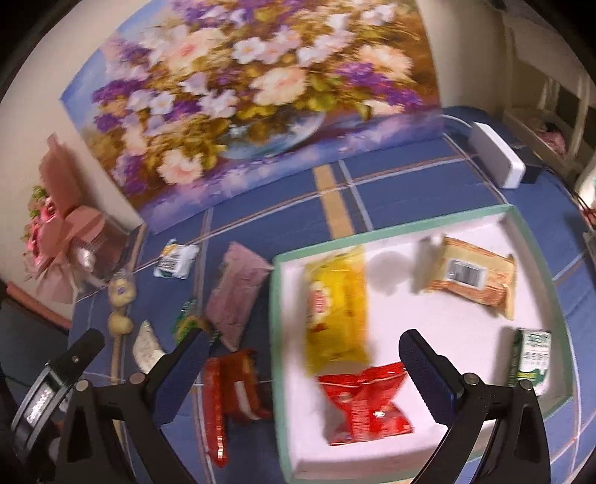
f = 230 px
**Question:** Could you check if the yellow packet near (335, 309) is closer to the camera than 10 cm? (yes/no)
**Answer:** No.

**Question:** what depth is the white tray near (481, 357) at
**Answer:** Approx. 15.0 cm.

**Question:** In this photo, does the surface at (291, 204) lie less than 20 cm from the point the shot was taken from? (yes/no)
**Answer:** No.

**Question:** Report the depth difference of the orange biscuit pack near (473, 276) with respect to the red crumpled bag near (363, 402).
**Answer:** Approx. 2.6 cm.

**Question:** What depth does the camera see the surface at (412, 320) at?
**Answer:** Approx. 19.3 cm.

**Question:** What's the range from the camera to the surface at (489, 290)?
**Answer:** Approx. 15.0 cm.

